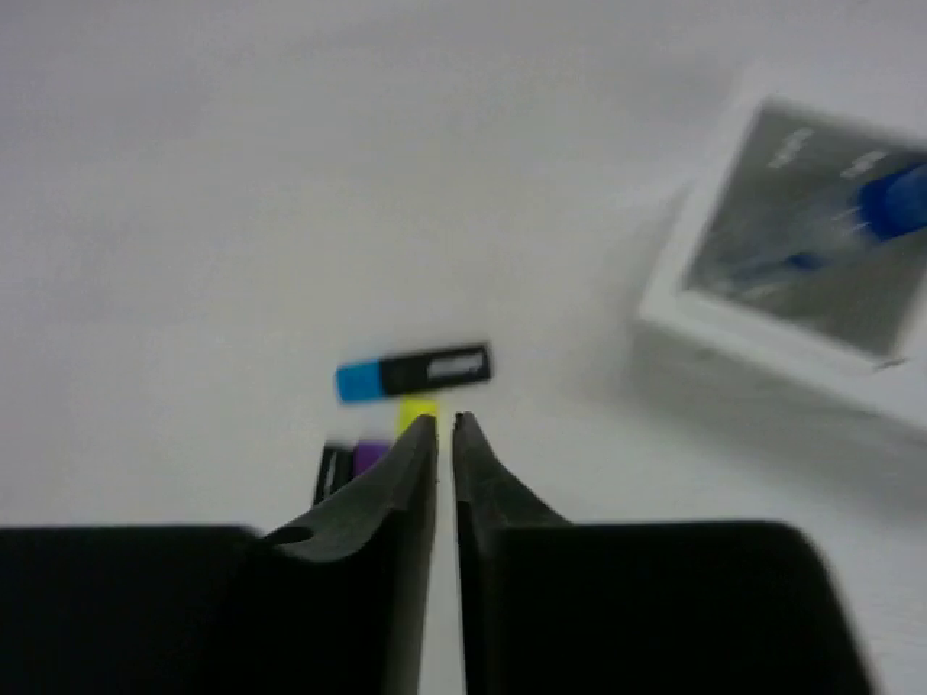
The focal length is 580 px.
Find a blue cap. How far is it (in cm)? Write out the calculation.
Pixel: (358, 380)
Edge pixels: (357, 364), (362, 400)
Span in pixels = √((362 − 357)² + (400 − 364)²) = 36 px
Physical span ≈ 2.3 cm
Depth = focal length × physical span ÷ span in pixels = 580 × 2.3 ÷ 36 = 37.1 cm
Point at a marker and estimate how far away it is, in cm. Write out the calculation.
Pixel: (445, 368)
Edge pixels: (336, 385), (489, 360)
Span in pixels = √((489 − 336)² + (385 − 360)²) = 155 px
Physical span ≈ 10.3 cm
Depth = focal length × physical span ÷ span in pixels = 580 × 10.3 ÷ 155 = 38.5 cm
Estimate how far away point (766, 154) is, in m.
0.221
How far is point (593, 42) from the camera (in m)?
0.350
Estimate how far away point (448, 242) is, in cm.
37.2
